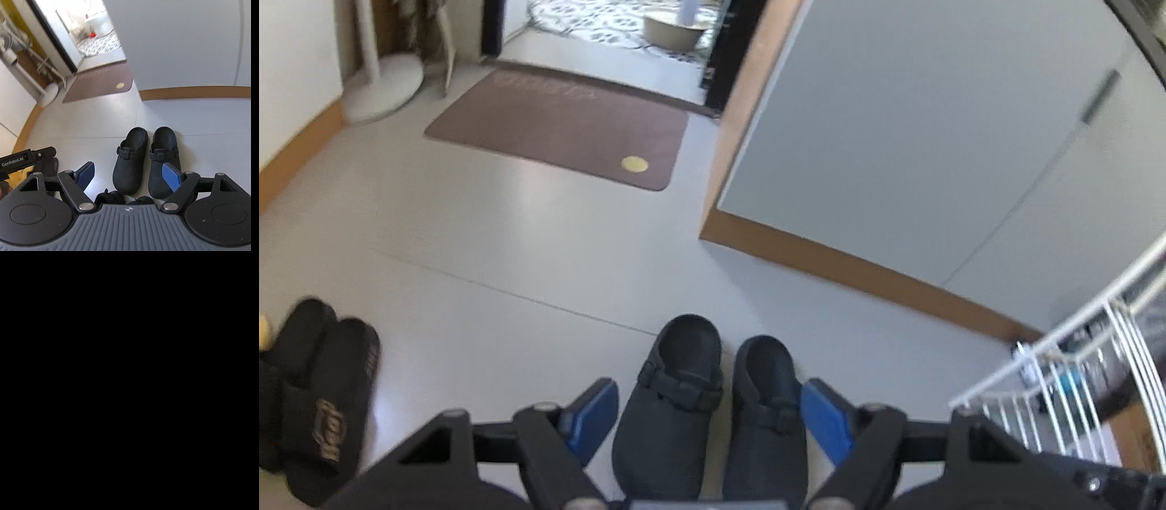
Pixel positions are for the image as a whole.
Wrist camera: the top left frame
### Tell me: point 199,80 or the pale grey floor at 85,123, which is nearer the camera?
It looks like point 199,80 is nearer.

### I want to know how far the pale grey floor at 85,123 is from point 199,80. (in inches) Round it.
I'd say 26 inches.

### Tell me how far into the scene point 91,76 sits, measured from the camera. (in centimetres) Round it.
Estimated at 113 centimetres.

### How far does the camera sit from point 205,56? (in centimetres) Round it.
Depth: 45 centimetres.

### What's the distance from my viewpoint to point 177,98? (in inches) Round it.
27 inches, roughly.

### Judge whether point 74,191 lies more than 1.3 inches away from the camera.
Yes

